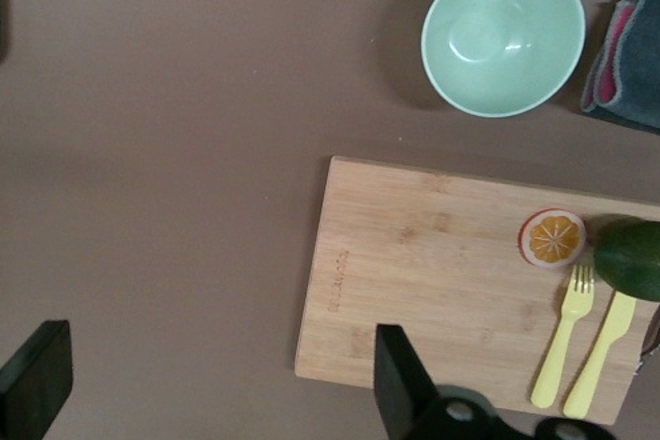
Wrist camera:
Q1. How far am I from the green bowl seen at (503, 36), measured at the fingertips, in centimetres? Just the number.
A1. 36.9

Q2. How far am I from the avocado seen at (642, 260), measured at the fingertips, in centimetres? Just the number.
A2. 40.3

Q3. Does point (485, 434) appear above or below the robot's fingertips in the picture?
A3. below

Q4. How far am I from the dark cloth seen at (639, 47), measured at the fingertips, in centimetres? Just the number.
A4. 42.5

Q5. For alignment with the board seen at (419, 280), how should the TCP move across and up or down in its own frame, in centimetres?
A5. 16.4 right, 10.4 down

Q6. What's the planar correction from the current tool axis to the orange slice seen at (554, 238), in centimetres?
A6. 27.9 right, 5.6 down

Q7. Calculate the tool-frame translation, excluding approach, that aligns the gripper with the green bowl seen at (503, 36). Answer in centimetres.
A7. 21.4 right, 12.2 up

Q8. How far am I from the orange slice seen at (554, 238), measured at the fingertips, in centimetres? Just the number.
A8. 40.9

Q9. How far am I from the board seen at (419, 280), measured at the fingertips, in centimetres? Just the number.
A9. 37.1

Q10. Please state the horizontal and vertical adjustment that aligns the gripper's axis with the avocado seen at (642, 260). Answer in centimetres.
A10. 31.9 right, 5.9 down

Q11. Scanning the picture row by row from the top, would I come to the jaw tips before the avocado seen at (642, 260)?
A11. no

